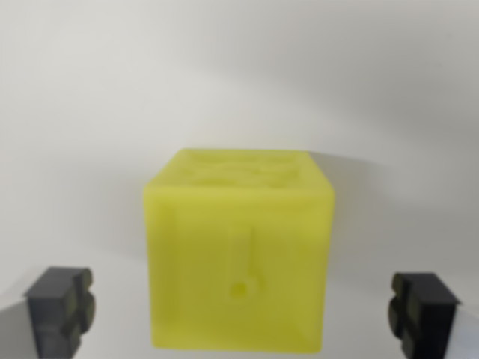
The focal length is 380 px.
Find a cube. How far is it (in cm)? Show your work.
Location: (238, 220)
Edges: (147, 247), (327, 252)
Apparent size = √((327 − 147)² + (252 − 247)²) = 180 px
True size ≈ 5.5 cm
Distance = focal length × true size ÷ apparent size = 380 × 5.5 ÷ 180 = 11.6 cm
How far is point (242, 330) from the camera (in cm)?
12.1
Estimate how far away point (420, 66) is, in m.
0.15
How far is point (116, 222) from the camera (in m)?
0.17
